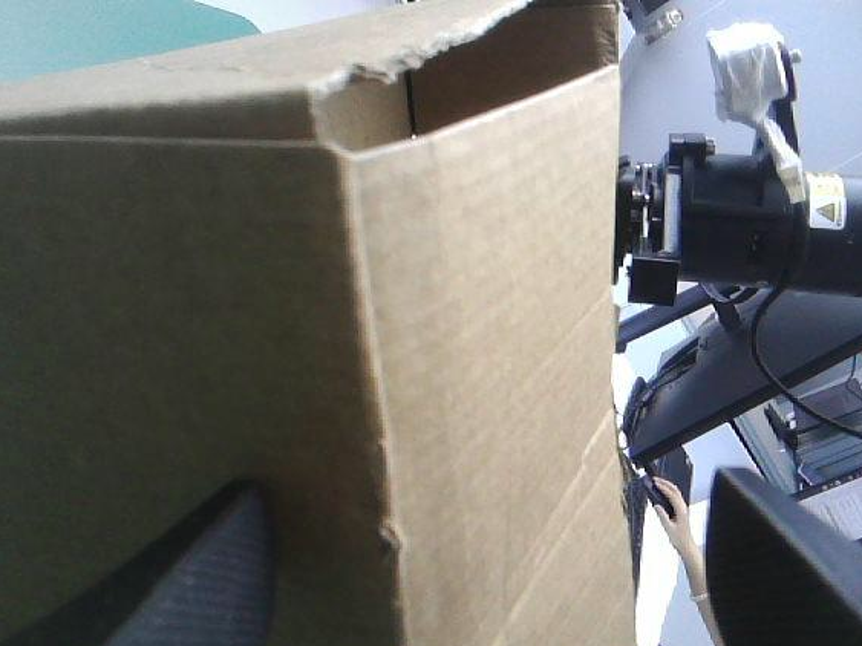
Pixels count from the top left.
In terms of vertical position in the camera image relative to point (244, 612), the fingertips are further up.
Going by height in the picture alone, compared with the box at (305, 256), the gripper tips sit lower.
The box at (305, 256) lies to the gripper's left.
